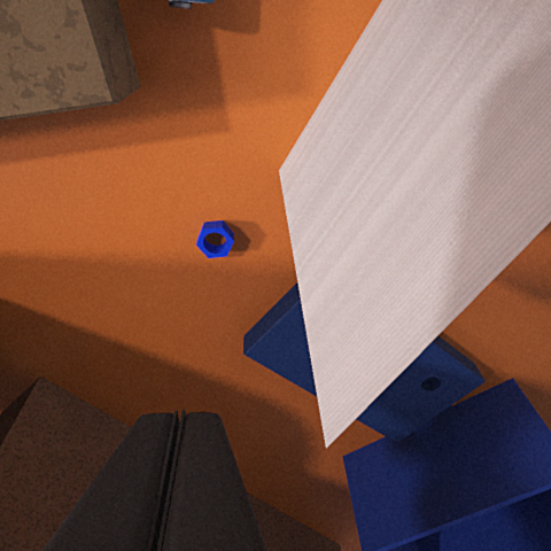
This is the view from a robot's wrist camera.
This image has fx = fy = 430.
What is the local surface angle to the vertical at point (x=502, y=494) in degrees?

1

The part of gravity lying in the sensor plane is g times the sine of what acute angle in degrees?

32

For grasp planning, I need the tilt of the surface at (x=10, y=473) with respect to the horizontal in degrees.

90

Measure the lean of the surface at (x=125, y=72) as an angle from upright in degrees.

0

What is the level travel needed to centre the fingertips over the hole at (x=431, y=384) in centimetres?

8.7

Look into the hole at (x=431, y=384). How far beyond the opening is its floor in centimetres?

0.4

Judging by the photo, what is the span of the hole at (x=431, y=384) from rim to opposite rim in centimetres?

0.7

